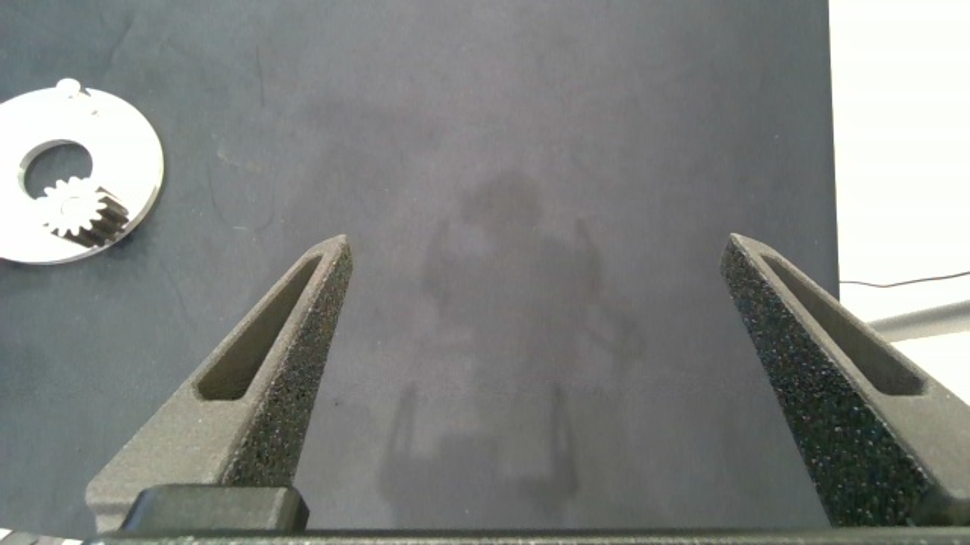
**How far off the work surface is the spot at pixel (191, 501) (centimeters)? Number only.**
27.9

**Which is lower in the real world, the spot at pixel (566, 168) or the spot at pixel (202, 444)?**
spot at pixel (566, 168)

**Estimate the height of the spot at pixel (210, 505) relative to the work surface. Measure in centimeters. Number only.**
28.0

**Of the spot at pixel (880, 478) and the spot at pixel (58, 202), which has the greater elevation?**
spot at pixel (880, 478)

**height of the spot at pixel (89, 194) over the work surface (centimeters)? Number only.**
3.5

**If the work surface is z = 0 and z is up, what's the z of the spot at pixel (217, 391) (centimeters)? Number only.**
26.4

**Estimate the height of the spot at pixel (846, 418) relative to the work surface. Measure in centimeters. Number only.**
27.3

